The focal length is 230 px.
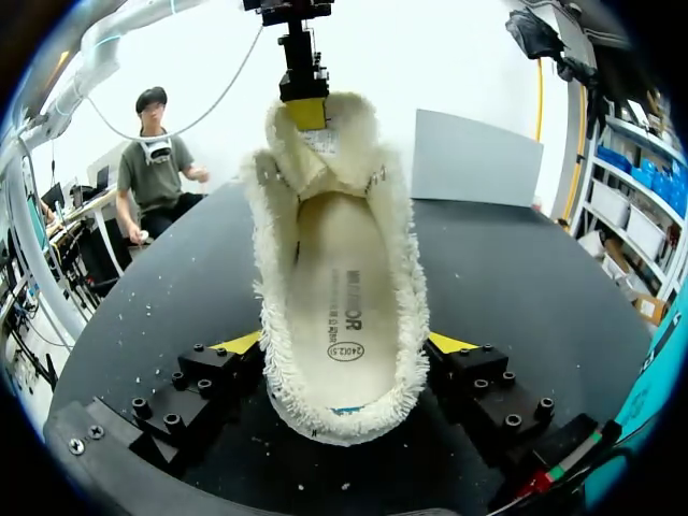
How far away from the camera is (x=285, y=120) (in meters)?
0.131

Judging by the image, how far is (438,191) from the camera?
331 millimetres

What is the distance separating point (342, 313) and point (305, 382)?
44mm

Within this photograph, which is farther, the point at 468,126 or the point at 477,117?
the point at 477,117

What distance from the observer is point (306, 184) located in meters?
0.163

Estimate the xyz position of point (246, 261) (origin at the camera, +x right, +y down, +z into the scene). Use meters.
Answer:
(-0.092, 0.005, 0.199)

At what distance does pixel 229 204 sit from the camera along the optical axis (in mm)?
334

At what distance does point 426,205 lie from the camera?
31.4cm

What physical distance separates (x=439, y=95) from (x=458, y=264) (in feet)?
5.177

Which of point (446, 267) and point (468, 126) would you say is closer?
point (446, 267)

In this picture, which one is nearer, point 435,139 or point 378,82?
point 435,139

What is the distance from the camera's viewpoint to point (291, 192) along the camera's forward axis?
15.2cm

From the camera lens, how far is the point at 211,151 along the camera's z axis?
4.270 feet

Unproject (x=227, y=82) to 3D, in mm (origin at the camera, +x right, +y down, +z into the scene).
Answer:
(-795, -1171, 1041)

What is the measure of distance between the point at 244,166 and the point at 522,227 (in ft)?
1.185

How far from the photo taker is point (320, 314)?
0.378ft

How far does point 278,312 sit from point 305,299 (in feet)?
0.101

